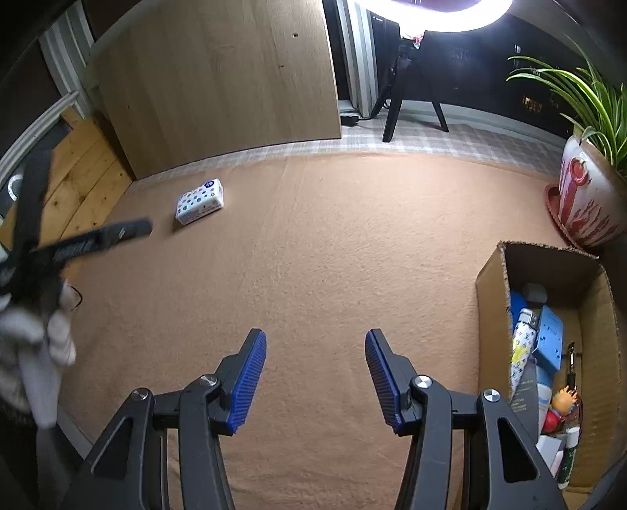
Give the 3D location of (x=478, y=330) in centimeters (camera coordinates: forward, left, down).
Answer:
(18.9, -15.7, 5.5)

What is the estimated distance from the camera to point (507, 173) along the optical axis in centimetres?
28.3

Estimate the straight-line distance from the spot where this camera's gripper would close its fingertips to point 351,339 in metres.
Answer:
0.092

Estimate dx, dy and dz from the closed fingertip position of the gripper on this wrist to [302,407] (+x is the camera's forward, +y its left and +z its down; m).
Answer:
(0.058, 0.012, 0.080)

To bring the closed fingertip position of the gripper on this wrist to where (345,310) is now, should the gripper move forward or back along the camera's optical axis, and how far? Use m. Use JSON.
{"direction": "forward", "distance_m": 0.098}

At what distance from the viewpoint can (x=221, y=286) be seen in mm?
267

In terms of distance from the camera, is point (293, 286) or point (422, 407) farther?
point (293, 286)

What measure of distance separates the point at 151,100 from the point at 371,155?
485 mm

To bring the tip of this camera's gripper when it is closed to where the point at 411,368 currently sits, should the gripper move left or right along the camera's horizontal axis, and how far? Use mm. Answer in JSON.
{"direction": "right", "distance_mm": 37}

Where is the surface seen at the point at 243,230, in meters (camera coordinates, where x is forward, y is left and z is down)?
(0.306, 0.093, -0.055)

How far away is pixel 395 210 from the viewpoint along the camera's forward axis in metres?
0.278

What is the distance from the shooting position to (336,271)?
25.0cm

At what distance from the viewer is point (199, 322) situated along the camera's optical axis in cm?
24.8

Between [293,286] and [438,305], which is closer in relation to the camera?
[438,305]

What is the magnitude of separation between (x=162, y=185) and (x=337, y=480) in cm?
59.4

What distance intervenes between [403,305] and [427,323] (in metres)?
0.029

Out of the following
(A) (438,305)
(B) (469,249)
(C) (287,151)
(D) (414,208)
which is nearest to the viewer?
(A) (438,305)

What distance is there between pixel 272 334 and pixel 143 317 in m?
0.197

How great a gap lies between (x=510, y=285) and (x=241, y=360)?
0.259 metres

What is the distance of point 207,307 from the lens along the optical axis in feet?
0.842

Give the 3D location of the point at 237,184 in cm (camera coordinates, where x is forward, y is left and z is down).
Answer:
(36.4, 12.7, -14.5)

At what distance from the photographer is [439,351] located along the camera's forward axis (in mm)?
189

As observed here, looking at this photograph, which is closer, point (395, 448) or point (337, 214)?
point (395, 448)

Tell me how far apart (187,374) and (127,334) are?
0.445 ft

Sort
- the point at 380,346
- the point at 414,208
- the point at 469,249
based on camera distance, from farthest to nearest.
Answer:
1. the point at 414,208
2. the point at 469,249
3. the point at 380,346

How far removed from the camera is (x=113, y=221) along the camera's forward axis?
0.431 meters

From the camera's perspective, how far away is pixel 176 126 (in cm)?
39.0
